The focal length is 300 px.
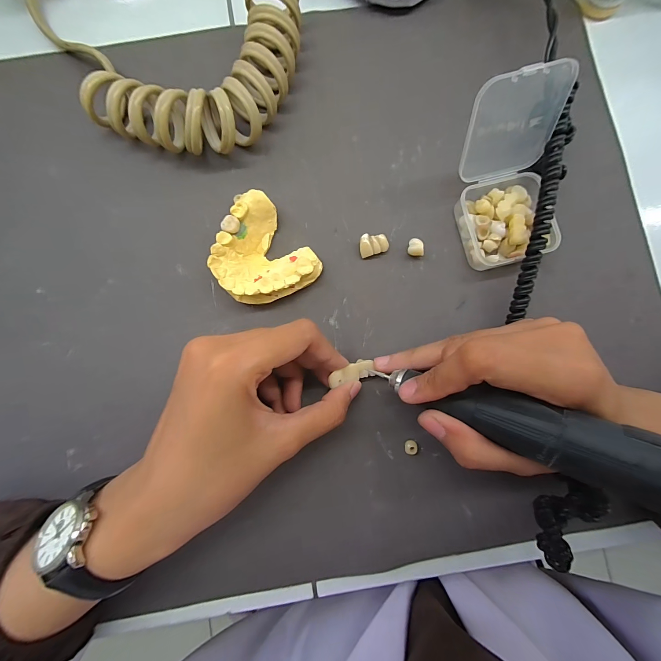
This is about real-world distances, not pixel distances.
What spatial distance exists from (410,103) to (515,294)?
157mm

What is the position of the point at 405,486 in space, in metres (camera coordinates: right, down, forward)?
(0.049, 0.102, 0.199)

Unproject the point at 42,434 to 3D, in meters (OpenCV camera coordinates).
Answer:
(-0.192, 0.069, 0.201)

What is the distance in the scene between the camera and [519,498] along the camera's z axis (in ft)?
0.617

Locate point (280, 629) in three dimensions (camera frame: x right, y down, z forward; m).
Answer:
(-0.039, 0.232, 0.235)

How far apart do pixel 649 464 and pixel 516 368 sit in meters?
0.054

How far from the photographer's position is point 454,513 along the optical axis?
198mm

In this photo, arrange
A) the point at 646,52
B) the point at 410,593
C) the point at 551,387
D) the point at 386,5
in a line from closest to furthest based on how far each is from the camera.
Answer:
the point at 551,387 → the point at 410,593 → the point at 386,5 → the point at 646,52

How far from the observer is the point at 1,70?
0.221m

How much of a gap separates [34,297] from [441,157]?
0.297 meters

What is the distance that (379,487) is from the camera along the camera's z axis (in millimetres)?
196

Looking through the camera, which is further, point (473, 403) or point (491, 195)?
point (491, 195)

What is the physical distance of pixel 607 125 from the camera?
0.220m

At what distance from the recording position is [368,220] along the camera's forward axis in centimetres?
21.2

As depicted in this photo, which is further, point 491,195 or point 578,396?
point 491,195

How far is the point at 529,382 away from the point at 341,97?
223 mm

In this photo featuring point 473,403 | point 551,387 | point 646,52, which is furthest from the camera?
point 646,52

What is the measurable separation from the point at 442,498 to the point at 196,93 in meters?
0.298

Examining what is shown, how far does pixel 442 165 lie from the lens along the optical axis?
0.710 ft

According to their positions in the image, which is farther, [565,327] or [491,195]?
[491,195]

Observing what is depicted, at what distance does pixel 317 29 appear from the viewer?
22.3 centimetres

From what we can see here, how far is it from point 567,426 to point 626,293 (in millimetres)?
152

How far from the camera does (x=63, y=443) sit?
19.9cm
